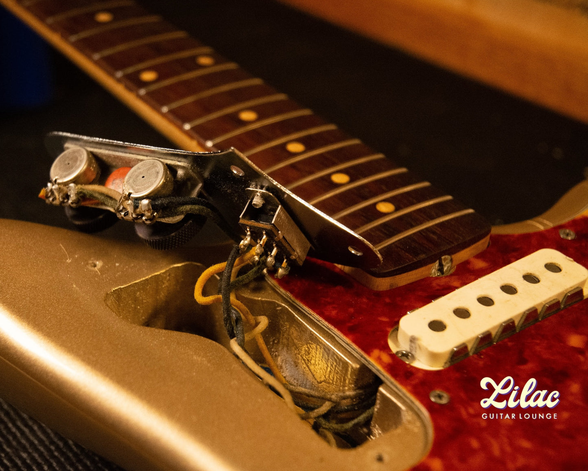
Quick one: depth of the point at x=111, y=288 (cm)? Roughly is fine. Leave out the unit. 37
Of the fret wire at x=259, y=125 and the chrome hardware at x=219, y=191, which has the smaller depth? chrome hardware
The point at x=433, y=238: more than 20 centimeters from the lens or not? Yes
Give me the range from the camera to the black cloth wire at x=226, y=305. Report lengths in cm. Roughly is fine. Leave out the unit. 36
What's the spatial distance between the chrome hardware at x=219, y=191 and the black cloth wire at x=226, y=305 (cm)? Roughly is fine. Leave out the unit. 4
